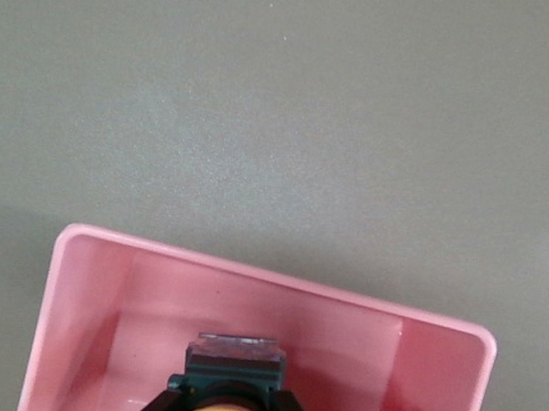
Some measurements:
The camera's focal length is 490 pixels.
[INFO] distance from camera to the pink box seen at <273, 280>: 0.171 metres
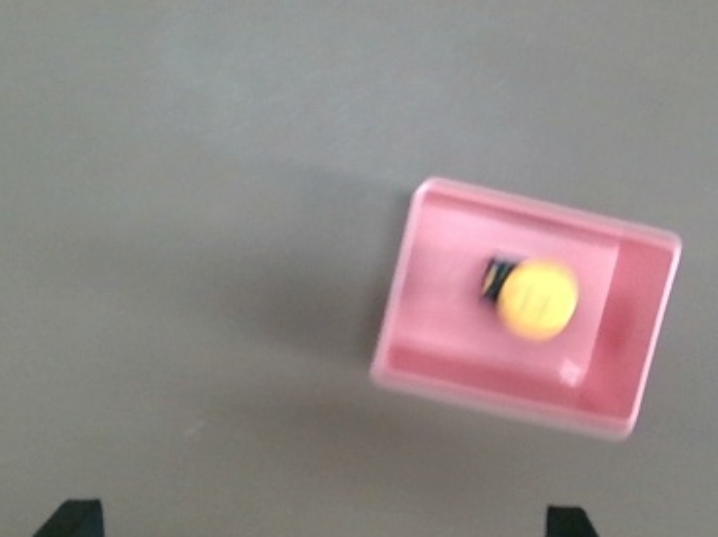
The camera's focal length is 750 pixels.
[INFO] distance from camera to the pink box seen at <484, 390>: 0.426 metres
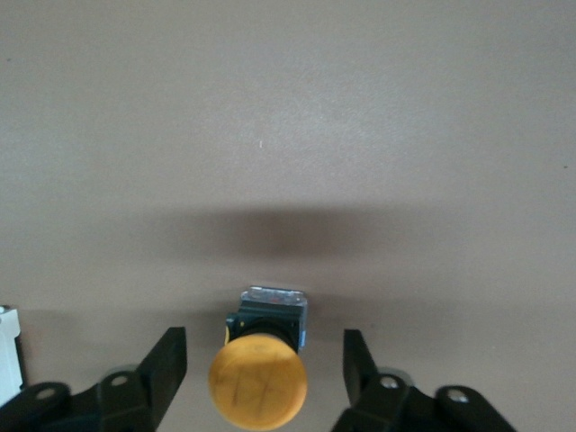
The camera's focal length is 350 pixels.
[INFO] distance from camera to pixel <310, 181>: 0.200 metres
